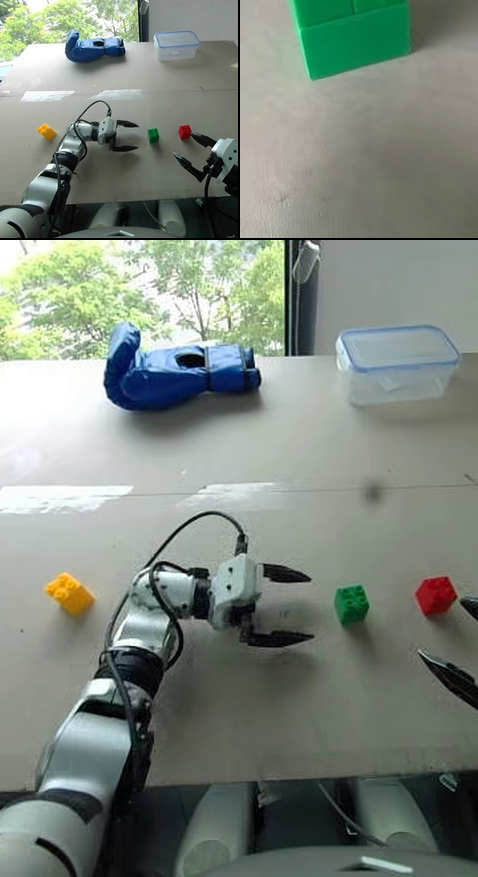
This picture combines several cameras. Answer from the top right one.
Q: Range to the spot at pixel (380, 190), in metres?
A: 0.124 m
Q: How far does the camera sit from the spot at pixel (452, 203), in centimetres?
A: 11.8 cm
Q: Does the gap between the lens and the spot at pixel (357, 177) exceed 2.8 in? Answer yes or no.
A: Yes
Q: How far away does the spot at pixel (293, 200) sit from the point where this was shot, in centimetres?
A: 12.5 cm
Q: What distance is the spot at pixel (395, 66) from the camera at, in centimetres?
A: 15.3 cm
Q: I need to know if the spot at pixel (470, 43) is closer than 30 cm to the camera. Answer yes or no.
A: Yes
